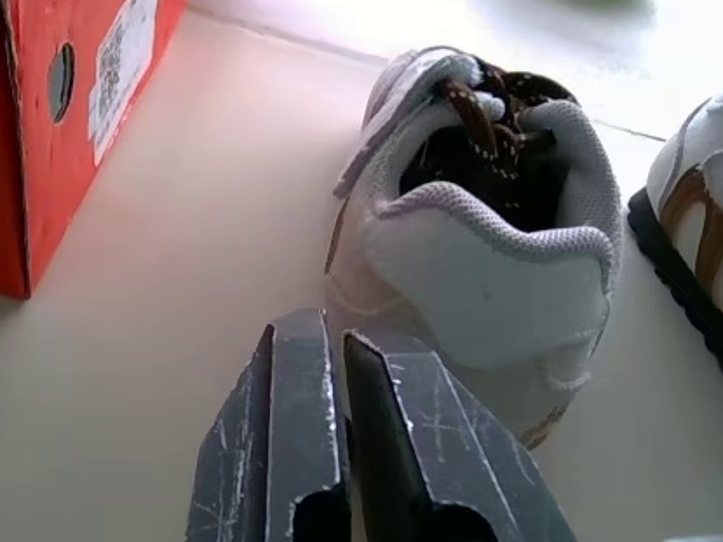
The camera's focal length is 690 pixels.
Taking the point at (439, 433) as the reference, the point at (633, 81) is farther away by 286 mm.
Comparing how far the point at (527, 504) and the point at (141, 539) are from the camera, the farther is the point at (141, 539).
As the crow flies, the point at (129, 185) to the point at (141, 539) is 115 mm.
